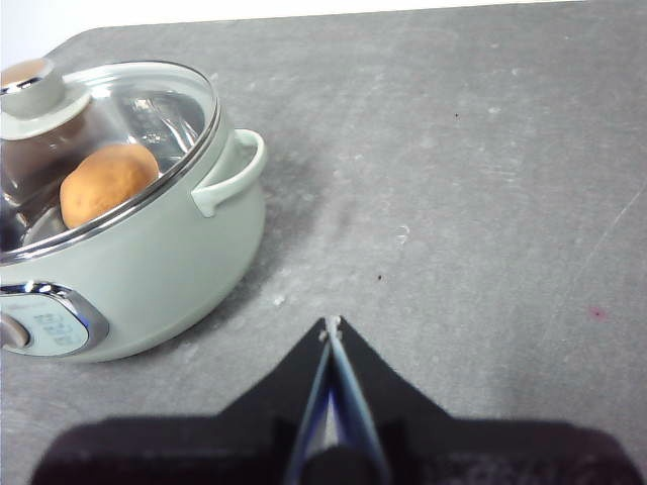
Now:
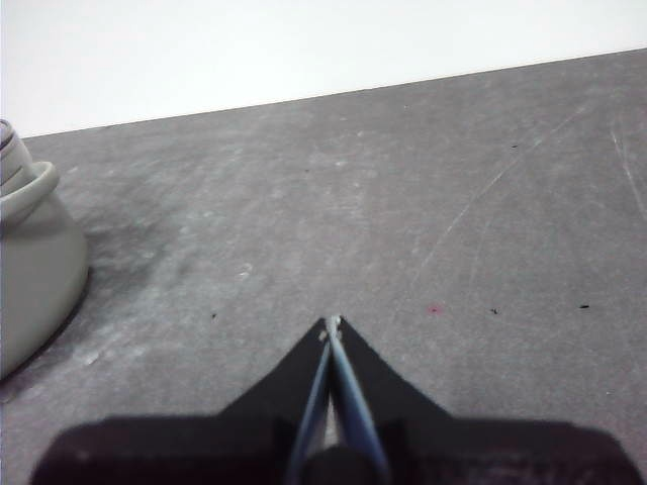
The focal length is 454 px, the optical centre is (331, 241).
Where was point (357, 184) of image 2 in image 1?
[513, 143]
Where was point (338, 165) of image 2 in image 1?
[491, 113]
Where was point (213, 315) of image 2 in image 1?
[379, 277]
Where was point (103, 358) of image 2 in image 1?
[289, 301]
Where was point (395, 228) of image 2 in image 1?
[557, 209]
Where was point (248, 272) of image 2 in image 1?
[406, 235]
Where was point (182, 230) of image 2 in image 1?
[336, 174]
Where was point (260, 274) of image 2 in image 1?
[418, 239]
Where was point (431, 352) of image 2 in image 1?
[593, 358]
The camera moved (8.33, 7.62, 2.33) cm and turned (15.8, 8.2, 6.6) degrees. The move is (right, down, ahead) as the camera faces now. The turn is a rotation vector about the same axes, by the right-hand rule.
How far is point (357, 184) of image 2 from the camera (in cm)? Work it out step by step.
Same point in image 1: (513, 143)
Lens distortion: small
With the camera's turn undone = (513, 143) rotated by (-15.8, -8.2, -6.6) degrees = (433, 256)
Disparity in x = 433 - 357 = 76 px
Pixels from centre = 433 - 331 = 102 px
Depth = (focal length * move right - pixels from centre * move ahead) / disparity = (454 * 8.33 - 102 * 2.33) / 76 = (3781.82 - 237.66) / 76 = 3544.16 / 76 = 46.6 cm
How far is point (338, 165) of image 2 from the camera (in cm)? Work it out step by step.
Same point in image 1: (491, 113)
Lens distortion: small
With the camera's turn undone = (491, 113) rotated by (-15.8, -8.2, -6.6) degrees = (408, 231)
Disparity in x = 408 - 338 = 70 px
Pixels from centre = 408 - 331 = 77 px
Depth = (focal length * move right - pixels from centre * move ahead) / disparity = (454 * 8.33 - 77 * 2.33) / 70 = (3781.82 - 179.41) / 70 = 3602.41 / 70 = 51.5 cm
